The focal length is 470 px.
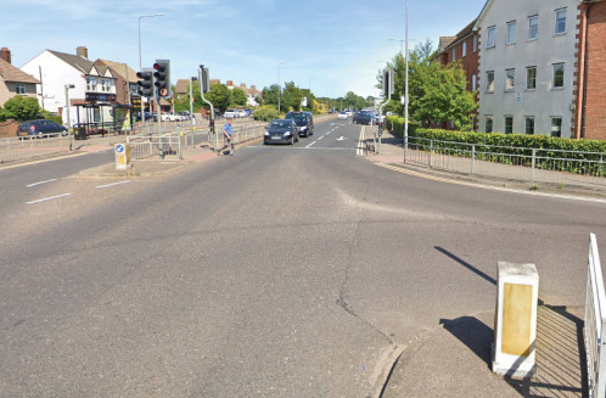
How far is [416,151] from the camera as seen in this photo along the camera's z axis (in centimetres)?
2294

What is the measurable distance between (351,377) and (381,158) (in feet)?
63.1

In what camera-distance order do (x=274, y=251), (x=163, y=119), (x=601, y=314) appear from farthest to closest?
(x=163, y=119) > (x=274, y=251) > (x=601, y=314)

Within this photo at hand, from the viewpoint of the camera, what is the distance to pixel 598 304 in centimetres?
319

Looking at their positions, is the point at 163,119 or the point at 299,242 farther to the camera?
the point at 163,119

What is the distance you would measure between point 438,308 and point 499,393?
177 centimetres

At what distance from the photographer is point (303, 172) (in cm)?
1761

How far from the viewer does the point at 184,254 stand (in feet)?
25.9

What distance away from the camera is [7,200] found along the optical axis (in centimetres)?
1310

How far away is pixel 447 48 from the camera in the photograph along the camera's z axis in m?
39.6

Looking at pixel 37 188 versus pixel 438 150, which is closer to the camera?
pixel 37 188

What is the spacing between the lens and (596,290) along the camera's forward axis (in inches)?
137

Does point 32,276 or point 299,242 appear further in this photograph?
point 299,242

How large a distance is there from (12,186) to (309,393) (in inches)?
570

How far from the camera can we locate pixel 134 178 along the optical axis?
54.9ft

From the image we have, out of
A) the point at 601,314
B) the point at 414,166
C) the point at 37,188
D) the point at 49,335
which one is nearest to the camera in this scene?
the point at 601,314

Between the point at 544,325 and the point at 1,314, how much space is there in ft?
19.7

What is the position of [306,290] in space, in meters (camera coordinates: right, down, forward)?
(0.07, 1.17, 6.22)

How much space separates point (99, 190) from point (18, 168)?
27.8 ft

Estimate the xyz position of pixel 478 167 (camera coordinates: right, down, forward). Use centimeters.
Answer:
(688, -123, 1749)

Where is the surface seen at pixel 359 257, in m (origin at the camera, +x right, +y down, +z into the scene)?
(0.92, 0.92, 7.47)

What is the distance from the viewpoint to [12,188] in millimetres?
15146

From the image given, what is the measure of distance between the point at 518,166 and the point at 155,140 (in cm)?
1616
